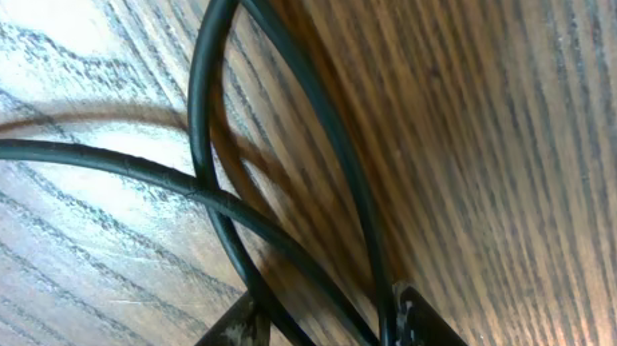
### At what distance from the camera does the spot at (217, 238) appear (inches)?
approx. 3.5 inches

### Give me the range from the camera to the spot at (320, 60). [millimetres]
approx. 70 millimetres

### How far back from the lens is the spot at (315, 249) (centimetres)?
approx. 8.8 centimetres

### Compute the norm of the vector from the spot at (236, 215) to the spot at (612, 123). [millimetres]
approx. 69 millimetres

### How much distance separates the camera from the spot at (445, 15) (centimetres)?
approx. 6.6 centimetres

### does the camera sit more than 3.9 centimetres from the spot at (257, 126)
yes

